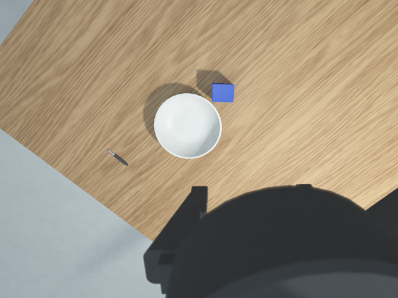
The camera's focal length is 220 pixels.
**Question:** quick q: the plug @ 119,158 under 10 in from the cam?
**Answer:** No

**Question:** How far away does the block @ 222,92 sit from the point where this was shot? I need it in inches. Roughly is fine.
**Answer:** 15

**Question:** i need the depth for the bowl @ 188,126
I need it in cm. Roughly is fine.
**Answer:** 44

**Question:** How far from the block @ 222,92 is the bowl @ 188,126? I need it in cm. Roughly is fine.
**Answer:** 10

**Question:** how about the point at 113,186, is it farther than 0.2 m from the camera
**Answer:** Yes

